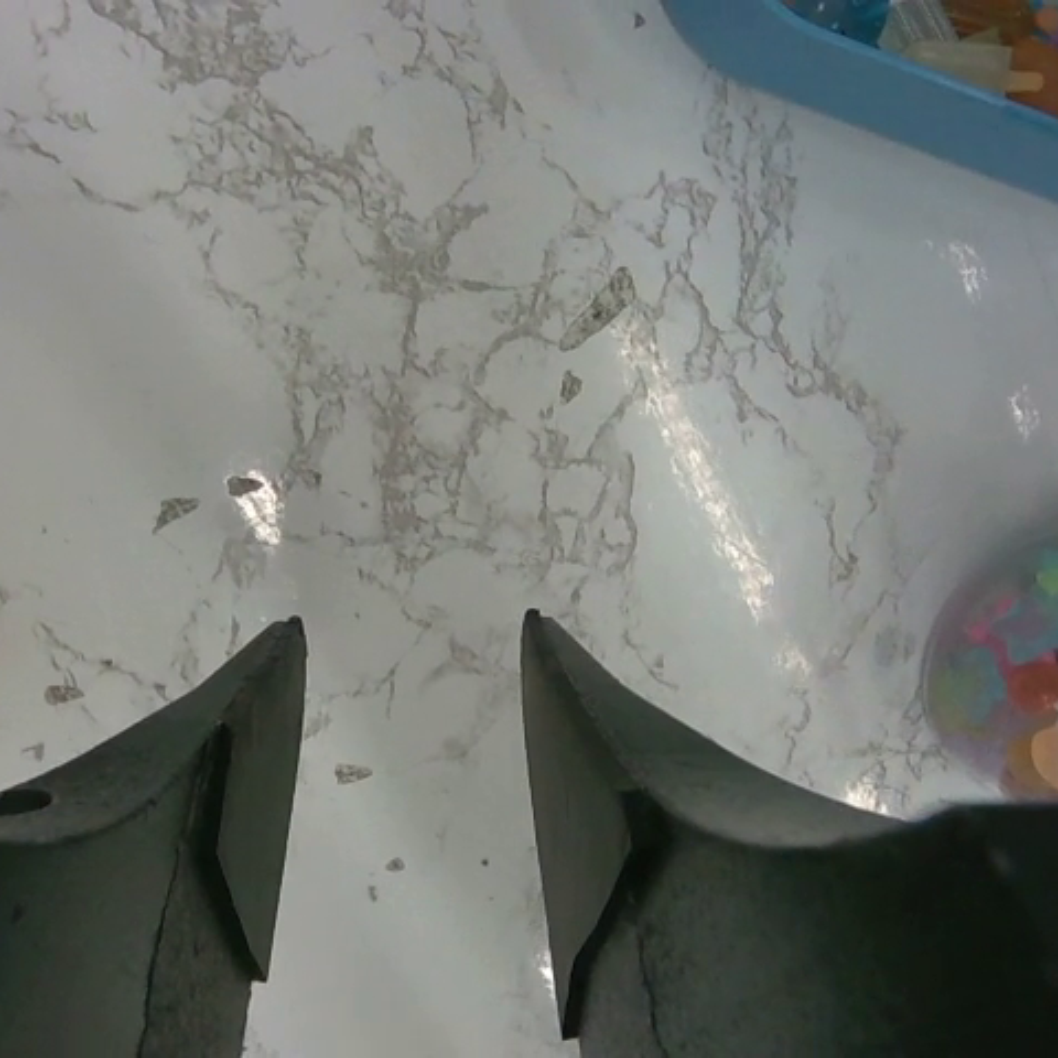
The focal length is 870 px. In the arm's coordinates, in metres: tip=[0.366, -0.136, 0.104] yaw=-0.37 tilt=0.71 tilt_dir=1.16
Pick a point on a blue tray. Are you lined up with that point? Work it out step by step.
Blue tray: at (757, 42)
Spot straight below the gripper: (403, 543)
Gap right in the image ≈ 0.082 m
Gap up in the image ≈ 0.122 m
Image right, in the arm's axes = (cos(yaw), sin(yaw)) = (cos(-0.37), sin(-0.37)) = (0.932, -0.362)
Image up, in the arm's axes = (-sin(yaw), cos(yaw)) = (0.362, 0.932)
Move = gap right × image right + gap up × image up = 0.082 × (0.932, -0.362) + 0.122 × (0.362, 0.932) = (0.121, 0.084) m
Goal = tip + move = (0.366, -0.136) + (0.121, 0.084) = (0.487, -0.052) m
Length of the move = √(0.121² + 0.084²) = 0.147 m
Lined up (within 0.02 m)? 0.147 ≥ 0.02, so no
